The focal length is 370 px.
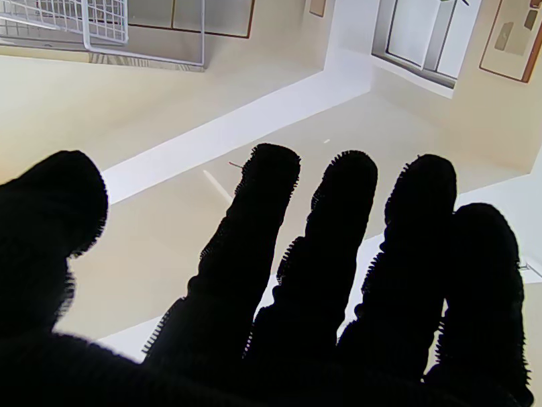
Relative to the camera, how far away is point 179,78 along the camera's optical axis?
0.527 metres

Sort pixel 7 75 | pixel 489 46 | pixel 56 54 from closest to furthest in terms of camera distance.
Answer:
1. pixel 56 54
2. pixel 489 46
3. pixel 7 75

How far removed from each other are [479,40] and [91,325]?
2.374ft

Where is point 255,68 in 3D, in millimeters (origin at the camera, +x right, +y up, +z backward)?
(-22, 185, -504)

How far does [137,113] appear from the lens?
21.59 inches

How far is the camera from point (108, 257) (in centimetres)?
59.3

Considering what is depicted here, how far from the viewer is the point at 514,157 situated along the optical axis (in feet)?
1.608

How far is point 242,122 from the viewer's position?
0.517 metres

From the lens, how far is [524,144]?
48.4 centimetres

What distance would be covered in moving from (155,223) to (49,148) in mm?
218

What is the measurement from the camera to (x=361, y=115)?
0.498 metres

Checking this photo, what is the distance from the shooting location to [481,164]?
1.647 ft

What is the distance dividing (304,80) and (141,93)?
0.242 m

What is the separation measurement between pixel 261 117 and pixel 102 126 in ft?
0.830

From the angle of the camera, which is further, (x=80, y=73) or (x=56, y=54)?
(x=80, y=73)

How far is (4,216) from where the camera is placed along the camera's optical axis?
2.53 inches

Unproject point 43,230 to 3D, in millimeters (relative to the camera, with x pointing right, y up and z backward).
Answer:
(-42, -5, -67)

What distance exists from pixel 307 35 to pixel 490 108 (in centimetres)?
26.2

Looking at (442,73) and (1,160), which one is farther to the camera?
(1,160)

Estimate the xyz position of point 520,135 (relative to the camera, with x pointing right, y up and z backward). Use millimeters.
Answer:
(328, 89, -483)

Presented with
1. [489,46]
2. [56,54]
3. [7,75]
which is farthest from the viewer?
[7,75]

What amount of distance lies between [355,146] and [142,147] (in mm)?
314
